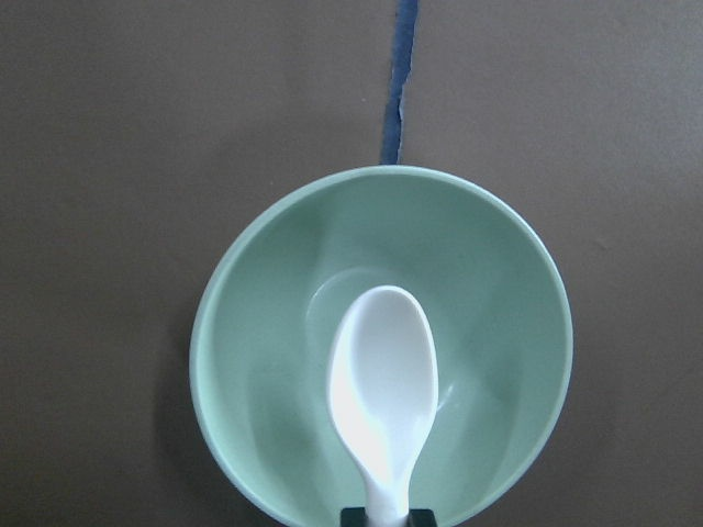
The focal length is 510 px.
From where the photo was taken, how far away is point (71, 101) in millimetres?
207

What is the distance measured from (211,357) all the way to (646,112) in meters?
0.223

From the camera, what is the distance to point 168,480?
232mm

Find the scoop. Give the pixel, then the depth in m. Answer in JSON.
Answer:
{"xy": [383, 384], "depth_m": 0.171}

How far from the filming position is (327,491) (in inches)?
8.16

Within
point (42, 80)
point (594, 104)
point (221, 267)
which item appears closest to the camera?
point (221, 267)

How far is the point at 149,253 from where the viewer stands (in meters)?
0.218

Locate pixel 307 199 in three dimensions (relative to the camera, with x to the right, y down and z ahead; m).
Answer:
(-0.015, -0.022, 0.169)

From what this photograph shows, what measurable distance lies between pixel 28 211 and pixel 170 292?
6.6cm

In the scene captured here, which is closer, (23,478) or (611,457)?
(23,478)

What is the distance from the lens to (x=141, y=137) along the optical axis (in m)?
0.212

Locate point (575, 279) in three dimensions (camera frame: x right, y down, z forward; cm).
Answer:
(10.7, 0.6, 24.5)

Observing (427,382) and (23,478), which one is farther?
(23,478)

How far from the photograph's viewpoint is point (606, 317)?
0.250 meters

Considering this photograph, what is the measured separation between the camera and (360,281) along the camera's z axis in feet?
0.738

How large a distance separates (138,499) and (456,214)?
7.42 inches

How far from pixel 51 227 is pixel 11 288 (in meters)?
0.031

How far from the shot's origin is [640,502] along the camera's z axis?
0.265 meters
